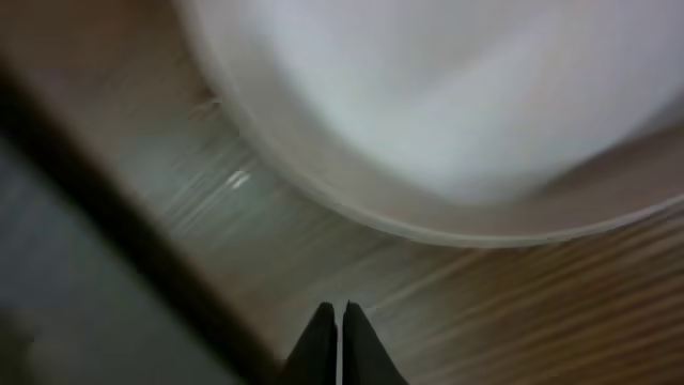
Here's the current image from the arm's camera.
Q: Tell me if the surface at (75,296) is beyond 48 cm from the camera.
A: nope
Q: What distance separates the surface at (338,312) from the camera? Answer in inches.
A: around 7 in
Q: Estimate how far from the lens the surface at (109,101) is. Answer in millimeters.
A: around 164 mm
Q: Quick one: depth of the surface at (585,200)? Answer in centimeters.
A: around 13 cm
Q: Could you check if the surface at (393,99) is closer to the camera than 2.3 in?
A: nope
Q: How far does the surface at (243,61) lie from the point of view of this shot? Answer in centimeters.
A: around 14 cm
